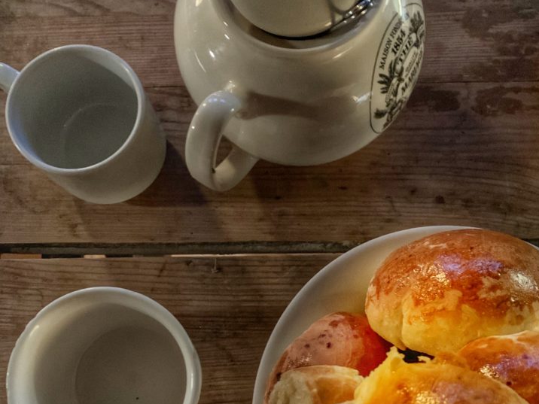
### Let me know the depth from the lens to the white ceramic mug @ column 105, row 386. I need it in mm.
462 millimeters

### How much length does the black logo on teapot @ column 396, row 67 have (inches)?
2.5 inches

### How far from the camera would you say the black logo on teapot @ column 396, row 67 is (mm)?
391 millimeters

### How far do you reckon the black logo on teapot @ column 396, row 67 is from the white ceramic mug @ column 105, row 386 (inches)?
9.1 inches

